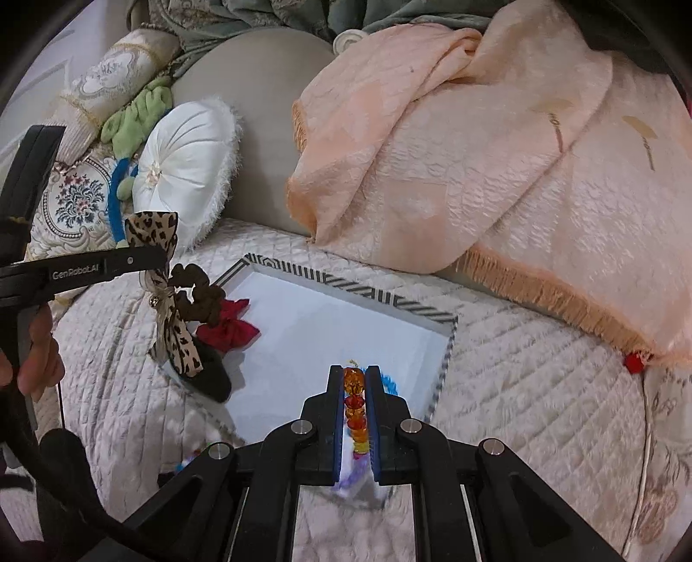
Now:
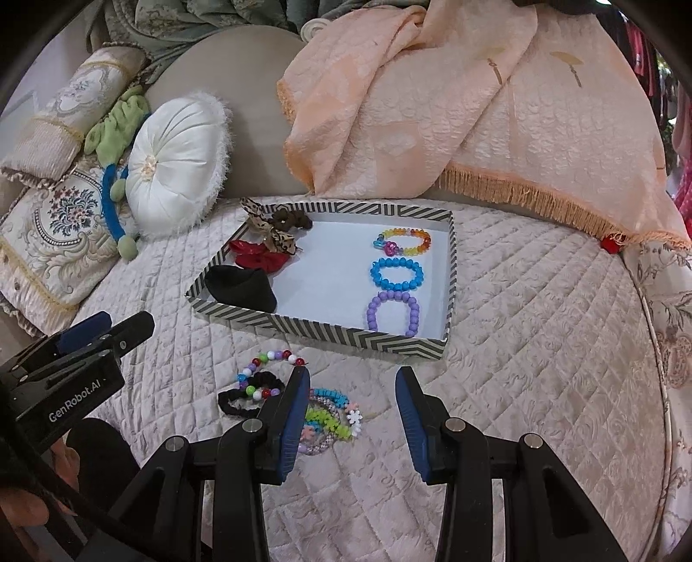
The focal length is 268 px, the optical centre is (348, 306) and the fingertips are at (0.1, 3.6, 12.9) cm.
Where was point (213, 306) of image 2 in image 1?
[171, 371]
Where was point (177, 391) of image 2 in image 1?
[129, 448]
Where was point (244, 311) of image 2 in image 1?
[195, 391]
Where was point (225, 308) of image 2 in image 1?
[180, 379]
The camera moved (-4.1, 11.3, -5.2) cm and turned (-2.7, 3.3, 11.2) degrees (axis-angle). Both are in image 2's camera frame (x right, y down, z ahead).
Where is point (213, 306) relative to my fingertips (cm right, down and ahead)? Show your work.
Match in image 1: (171, 371)
Lens distortion: too large to triangulate
Depth ≈ 30.1 cm
Right of the camera ≈ -16.6 cm
Down from the camera ≈ 0.0 cm
Offset = (right, down, depth) - fingertips = (-16.6, 0.0, 30.1) - (0.1, 3.6, 12.9) = (-16.7, -3.6, 17.2) cm
Between the fingers? no
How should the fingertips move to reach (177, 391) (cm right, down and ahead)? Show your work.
Match in image 1: (129, 448)
Lens distortion: too large to triangulate
Depth ≈ 25.6 cm
Right of the camera ≈ -19.9 cm
Down from the camera ≈ 10.0 cm
Offset = (right, down, depth) - fingertips = (-19.9, 10.0, 25.6) - (0.1, 3.6, 12.9) = (-20.0, 6.4, 12.7) cm
Between the fingers? no
